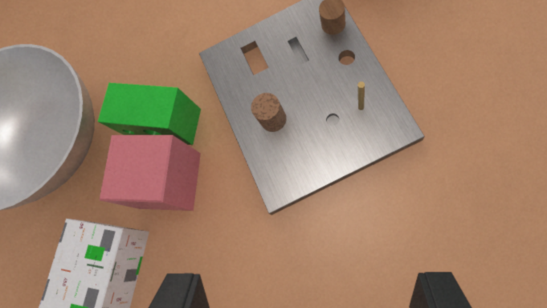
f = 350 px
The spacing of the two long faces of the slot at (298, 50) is 1.0 cm.
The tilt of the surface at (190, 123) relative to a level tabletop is 90 deg.
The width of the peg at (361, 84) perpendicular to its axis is 0.6 cm.
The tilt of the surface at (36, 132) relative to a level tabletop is 0 deg.
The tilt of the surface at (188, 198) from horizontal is 90 deg.
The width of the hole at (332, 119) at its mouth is 1.3 cm.
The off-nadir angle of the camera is 21 deg.
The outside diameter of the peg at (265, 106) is 2.7 cm.
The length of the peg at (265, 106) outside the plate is 3.2 cm.
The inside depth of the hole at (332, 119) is 0.5 cm.
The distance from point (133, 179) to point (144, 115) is 6.5 cm.
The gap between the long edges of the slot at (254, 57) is 1.8 cm.
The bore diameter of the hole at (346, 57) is 1.7 cm.
